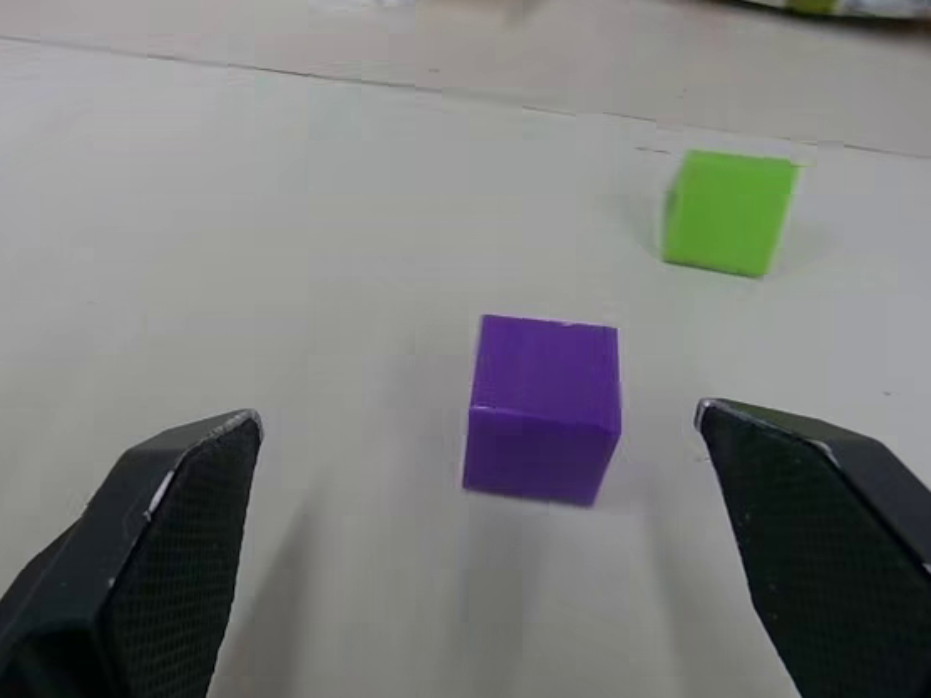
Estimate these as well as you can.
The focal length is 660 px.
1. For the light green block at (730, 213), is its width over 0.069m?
No
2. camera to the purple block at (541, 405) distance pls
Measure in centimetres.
Approximately 11.5cm
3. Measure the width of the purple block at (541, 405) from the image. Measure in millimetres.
Approximately 27mm
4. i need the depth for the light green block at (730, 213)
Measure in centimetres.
Approximately 17.6cm
